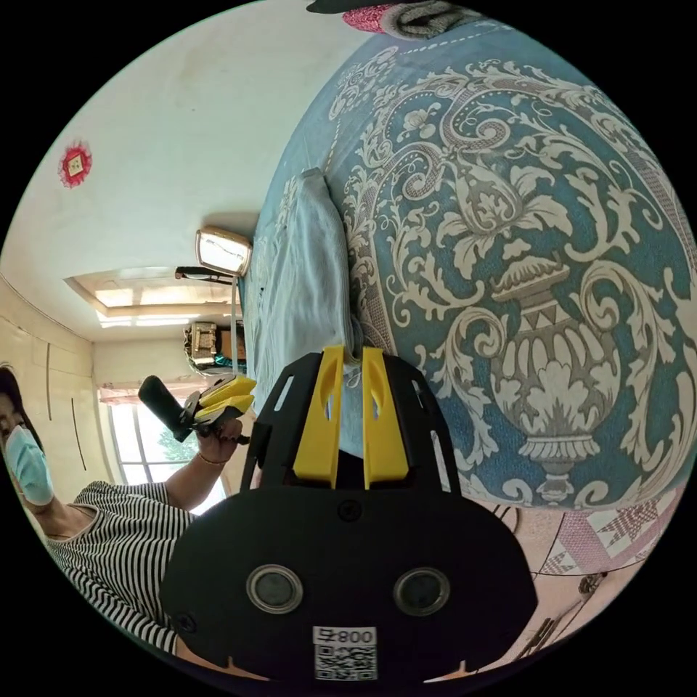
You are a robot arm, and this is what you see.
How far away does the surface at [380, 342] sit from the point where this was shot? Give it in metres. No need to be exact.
0.23 metres
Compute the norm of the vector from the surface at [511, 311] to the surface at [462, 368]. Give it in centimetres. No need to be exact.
6 centimetres
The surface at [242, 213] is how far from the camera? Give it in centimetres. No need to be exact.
106 centimetres
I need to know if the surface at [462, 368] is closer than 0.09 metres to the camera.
nope
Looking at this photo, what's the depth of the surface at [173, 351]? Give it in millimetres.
3143 millimetres
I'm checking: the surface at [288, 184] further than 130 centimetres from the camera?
nope
